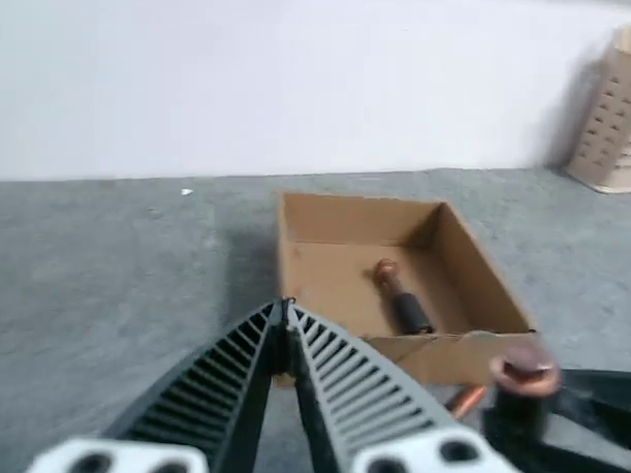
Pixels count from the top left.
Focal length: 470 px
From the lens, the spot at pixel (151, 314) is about 0.32 meters away.
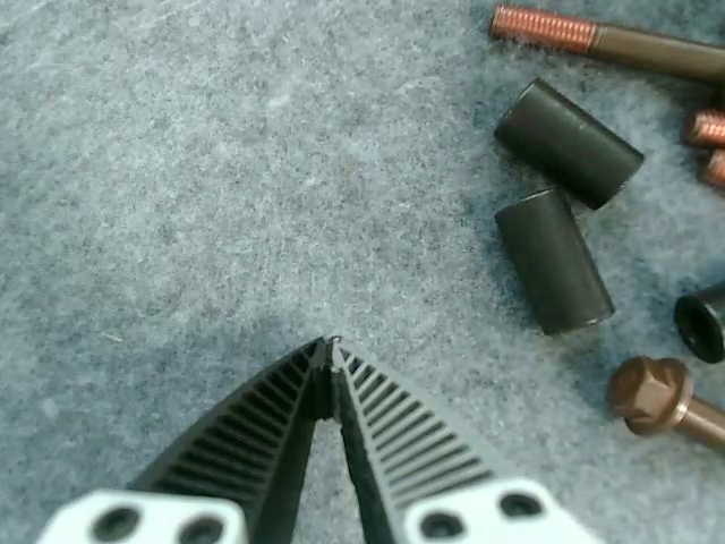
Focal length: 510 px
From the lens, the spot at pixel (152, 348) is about 0.14 meters away.
